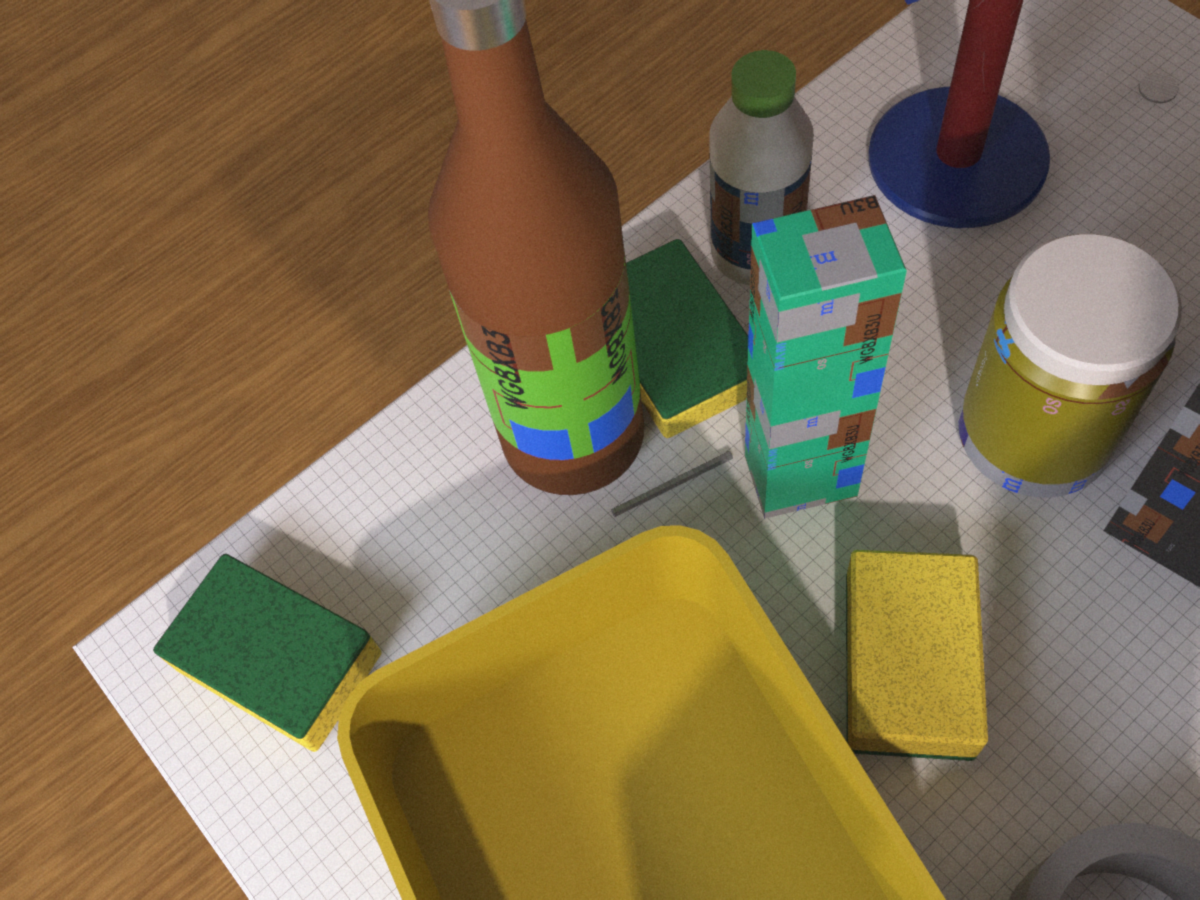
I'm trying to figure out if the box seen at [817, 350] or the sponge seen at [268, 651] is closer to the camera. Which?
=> box
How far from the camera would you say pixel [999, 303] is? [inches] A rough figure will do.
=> 22
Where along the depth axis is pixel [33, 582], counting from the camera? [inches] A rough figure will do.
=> 58
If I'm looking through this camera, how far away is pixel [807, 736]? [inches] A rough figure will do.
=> 21
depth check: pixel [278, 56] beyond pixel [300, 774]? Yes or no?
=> yes
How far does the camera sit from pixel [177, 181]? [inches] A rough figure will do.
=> 69
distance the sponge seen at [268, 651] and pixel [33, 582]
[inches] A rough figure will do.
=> 40
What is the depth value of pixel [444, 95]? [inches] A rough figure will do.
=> 70
